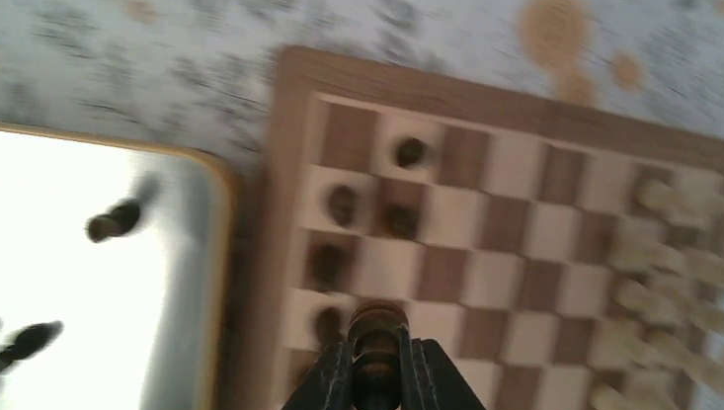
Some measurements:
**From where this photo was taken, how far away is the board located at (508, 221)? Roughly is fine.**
About 22 cm from the camera.

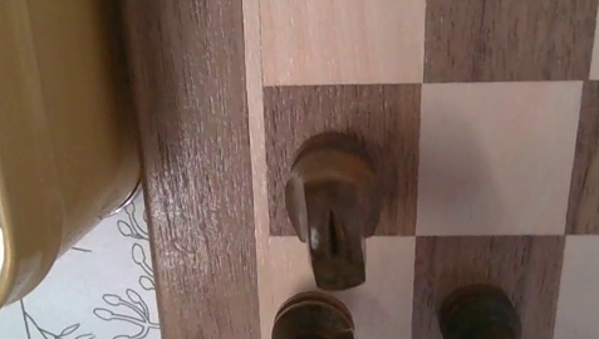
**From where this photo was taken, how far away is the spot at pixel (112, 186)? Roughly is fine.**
About 11 cm from the camera.

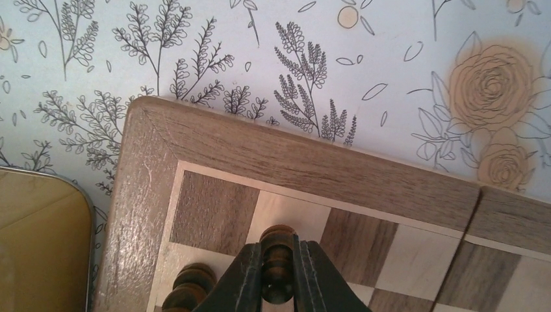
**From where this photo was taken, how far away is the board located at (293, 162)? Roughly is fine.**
About 11 cm from the camera.

